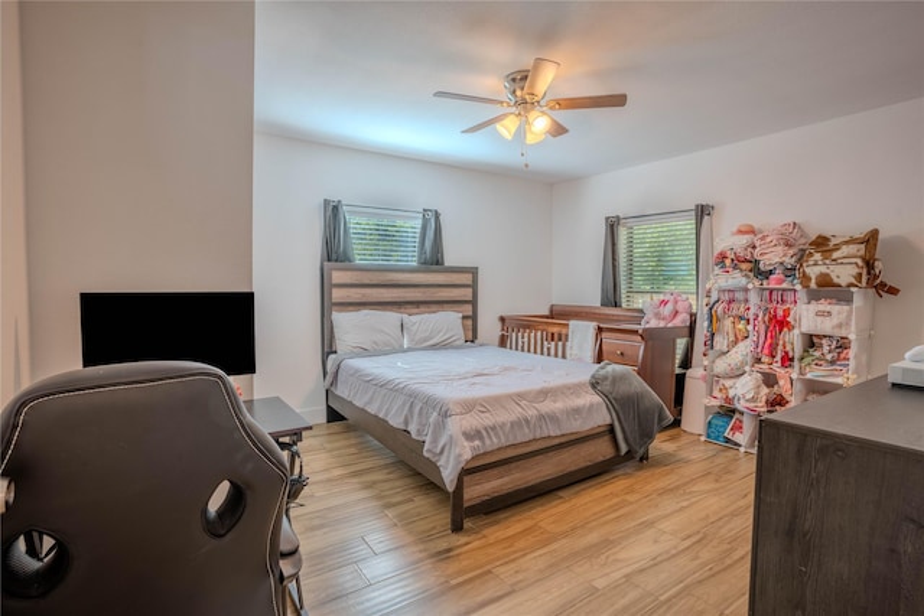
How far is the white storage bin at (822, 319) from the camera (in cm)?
319.7
